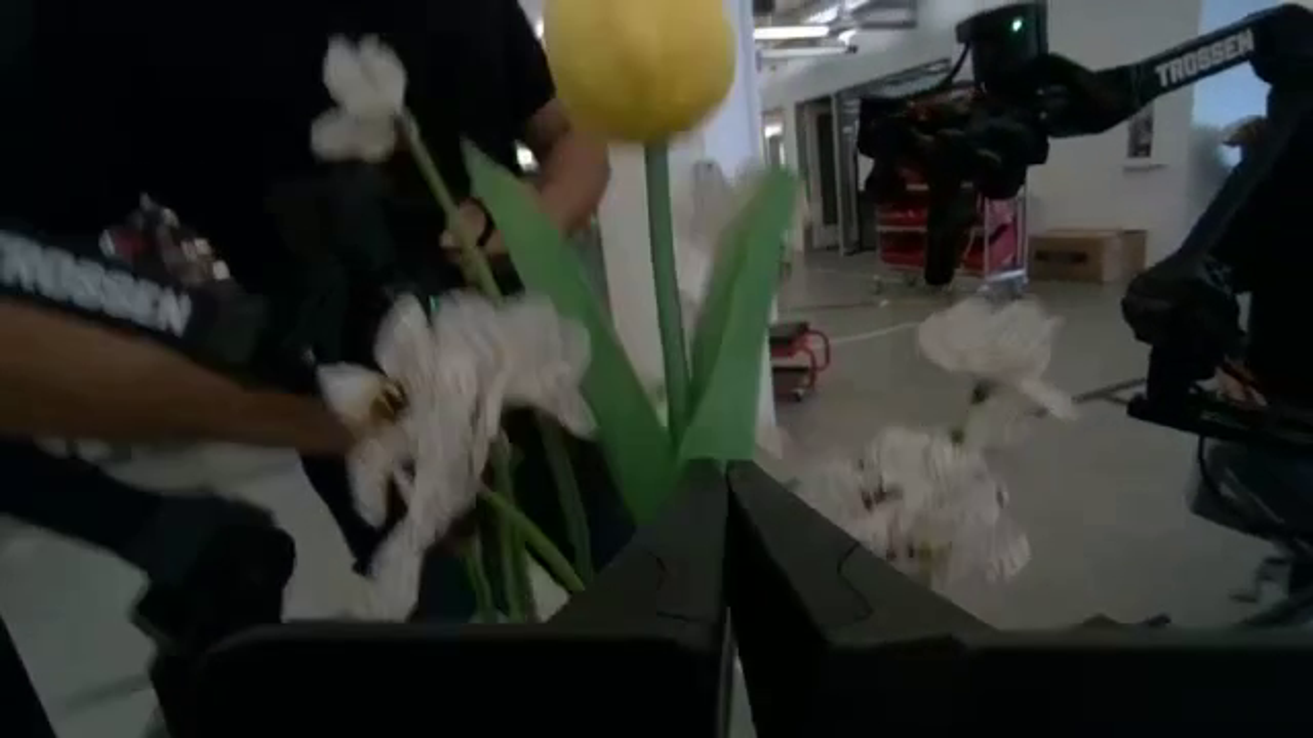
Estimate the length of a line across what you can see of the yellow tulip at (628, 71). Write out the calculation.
Real size ≈ 3.6 cm
Edge pixels: (552, 71), (733, 71)
Apparent size = 733 - 552 = 181 px
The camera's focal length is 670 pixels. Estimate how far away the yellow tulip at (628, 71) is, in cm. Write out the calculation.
Distance = focal length · real size / apparent size = 670 · 3.6 / 181 = 13.3 cm
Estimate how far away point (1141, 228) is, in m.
4.500
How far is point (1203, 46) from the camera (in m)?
0.632
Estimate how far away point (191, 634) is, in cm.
38.0
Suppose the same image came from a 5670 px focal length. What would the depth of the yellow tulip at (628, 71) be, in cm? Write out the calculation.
Distance = focal length · real size / apparent size = 5670 · 3.6 / 181 = 112.8 cm
